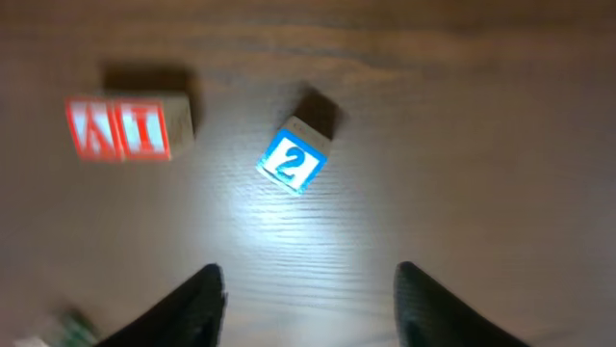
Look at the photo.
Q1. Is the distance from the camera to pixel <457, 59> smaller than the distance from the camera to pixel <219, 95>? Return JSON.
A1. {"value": true}

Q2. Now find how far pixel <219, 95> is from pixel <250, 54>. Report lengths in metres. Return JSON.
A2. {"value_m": 0.032}

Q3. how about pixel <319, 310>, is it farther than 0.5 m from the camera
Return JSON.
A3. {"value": false}

